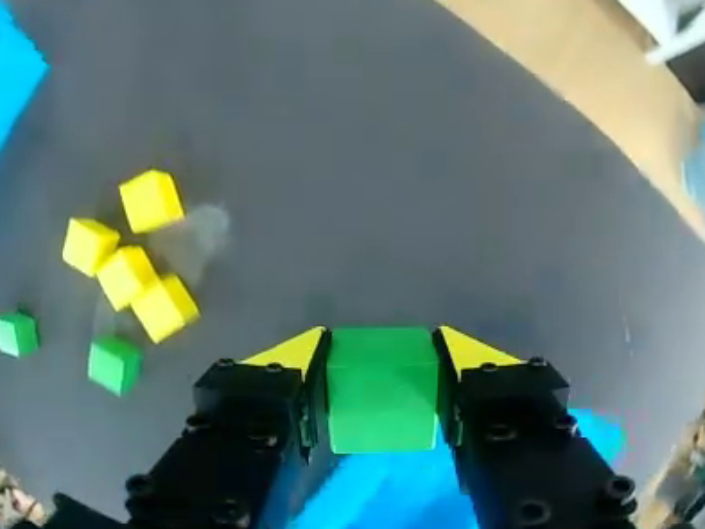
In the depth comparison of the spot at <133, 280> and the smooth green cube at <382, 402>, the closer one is the smooth green cube at <382, 402>.
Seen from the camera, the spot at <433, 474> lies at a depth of 10.6 inches.
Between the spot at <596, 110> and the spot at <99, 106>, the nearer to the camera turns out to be the spot at <99, 106>.
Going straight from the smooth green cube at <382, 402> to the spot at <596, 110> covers 48.7 inches.
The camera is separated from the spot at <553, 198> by 9.8 inches.
